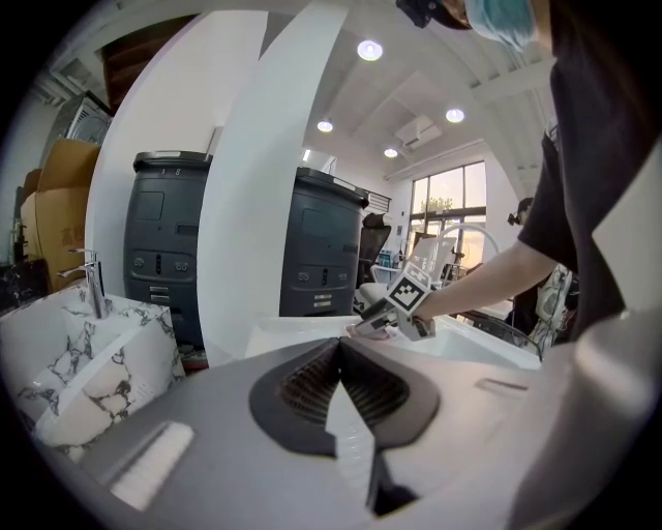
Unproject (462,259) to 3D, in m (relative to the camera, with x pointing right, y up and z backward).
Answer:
(3.529, 0.099, -3.535)

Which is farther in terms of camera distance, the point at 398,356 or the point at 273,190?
the point at 273,190

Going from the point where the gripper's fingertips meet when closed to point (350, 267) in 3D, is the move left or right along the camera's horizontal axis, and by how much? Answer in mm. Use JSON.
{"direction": "right", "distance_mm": 86}

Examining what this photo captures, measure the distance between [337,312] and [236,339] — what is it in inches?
22.82

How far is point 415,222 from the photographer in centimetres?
543.0

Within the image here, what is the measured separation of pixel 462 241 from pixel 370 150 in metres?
4.572

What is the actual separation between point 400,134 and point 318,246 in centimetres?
549.8

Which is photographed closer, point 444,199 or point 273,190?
point 273,190

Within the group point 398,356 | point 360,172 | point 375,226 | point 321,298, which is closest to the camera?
point 398,356

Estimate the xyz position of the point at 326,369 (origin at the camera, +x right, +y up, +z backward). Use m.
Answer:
(-0.004, -0.066, -0.086)

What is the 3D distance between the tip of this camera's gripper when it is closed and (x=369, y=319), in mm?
254

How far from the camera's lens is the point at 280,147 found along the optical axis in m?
0.322

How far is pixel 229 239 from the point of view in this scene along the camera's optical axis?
0.319 metres

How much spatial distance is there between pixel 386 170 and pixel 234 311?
6940mm

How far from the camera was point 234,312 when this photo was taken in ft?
1.135

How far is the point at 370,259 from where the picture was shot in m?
1.443

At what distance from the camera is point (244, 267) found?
34.2 cm

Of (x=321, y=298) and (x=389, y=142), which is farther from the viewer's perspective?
(x=389, y=142)

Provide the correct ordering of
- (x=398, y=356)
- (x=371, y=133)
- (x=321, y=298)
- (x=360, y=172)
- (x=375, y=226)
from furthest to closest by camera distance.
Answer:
1. (x=360, y=172)
2. (x=371, y=133)
3. (x=375, y=226)
4. (x=321, y=298)
5. (x=398, y=356)

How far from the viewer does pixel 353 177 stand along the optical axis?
531.2 cm

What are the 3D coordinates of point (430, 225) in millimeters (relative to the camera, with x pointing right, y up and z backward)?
(3407, 1322, -4859)

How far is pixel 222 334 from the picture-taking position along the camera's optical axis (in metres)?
0.341

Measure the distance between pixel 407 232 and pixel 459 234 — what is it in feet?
6.730

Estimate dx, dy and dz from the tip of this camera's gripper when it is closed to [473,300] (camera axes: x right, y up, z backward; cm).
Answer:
(26.2, -2.0, -12.7)

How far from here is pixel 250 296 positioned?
0.357m

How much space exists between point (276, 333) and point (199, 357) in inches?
23.82

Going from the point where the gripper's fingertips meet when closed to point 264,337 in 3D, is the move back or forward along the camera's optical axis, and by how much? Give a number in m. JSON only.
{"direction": "forward", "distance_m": 0.198}
